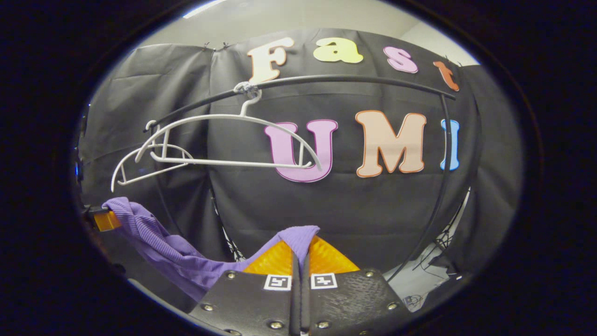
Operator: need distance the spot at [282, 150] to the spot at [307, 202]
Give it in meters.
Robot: around 0.284 meters
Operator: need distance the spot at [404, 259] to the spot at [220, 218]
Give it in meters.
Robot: around 1.172 meters
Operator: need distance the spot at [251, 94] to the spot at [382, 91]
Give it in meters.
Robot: around 0.546 meters
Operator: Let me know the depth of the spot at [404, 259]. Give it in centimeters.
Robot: around 60.0 centimeters
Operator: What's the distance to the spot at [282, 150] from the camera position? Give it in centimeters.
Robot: around 64.4 centimeters
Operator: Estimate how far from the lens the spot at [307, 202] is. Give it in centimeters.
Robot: around 65.0 centimeters
